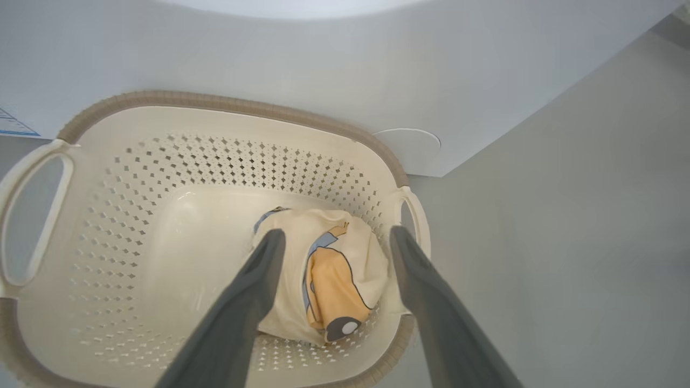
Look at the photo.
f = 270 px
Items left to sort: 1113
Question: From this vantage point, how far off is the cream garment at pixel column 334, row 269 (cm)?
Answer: approx. 23.5cm

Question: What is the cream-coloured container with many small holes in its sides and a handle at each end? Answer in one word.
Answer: Basket

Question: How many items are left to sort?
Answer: 1113 items

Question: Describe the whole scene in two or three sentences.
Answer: A cream plastic basket with perforated sides and a tan rim sits on a grey floor, next to a white surface that looks like the front of an appliance. Inside it is a crumpled cream cloth with orange, blue and dark printed areas. Two dark gripper fingers extend into view from the bottom of the picture.

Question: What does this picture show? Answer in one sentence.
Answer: A gripper's two dark fingers reach over a cream laundry basket that holds a crumpled piece of printed cloth, beside a white appliance-like object.

